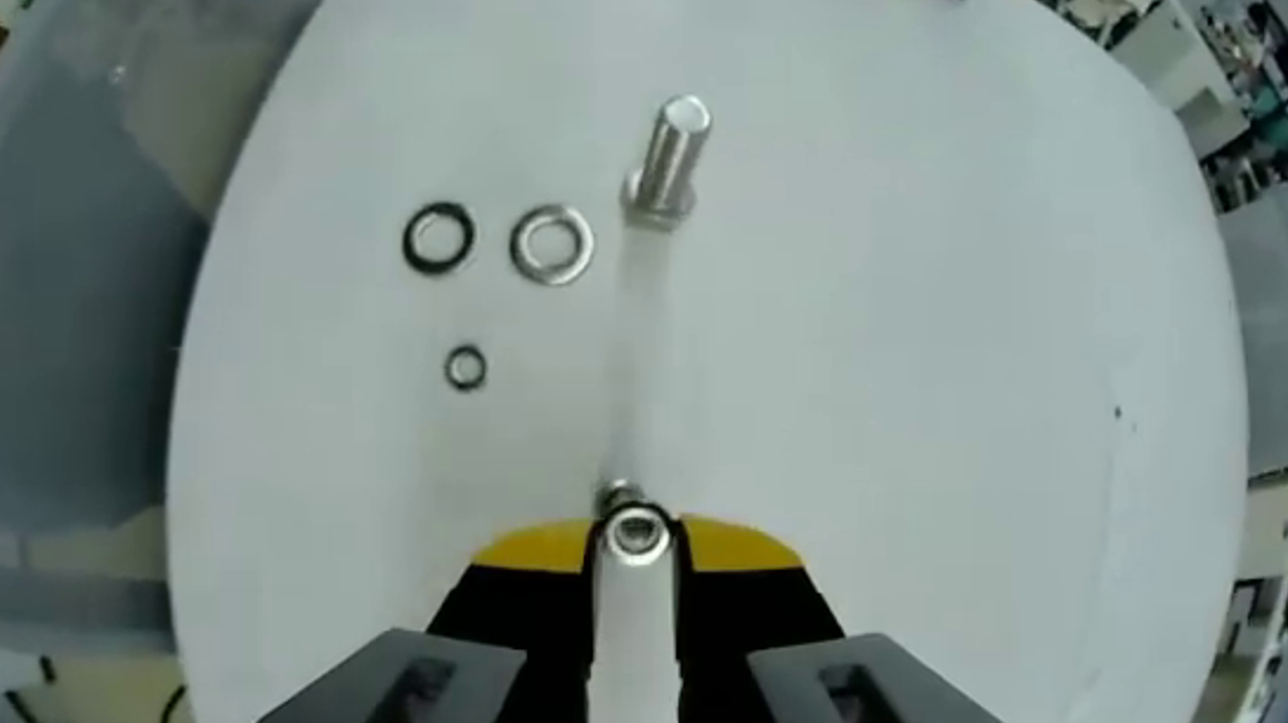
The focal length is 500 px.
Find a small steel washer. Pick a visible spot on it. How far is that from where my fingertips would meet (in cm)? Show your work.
Where the fingertips would meet: pixel (634, 530), depth ≈ 12.5 cm
Small steel washer: pixel (551, 213), depth ≈ 21.6 cm
Forward = object depth - fingertip depth = 21.6 - 12.5 = 9.1 cm
Right of the fingertips ≈ -3.4 cm
Down from the fingertips ≈ -10.0 cm
Straight-line distance = √(forward² + right² + down²) = √(9.1² + (-3.4)² + (-10.0)²) = 13.9 cm
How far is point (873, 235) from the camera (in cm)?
23.1
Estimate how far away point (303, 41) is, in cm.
24.1
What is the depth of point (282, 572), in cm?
16.0
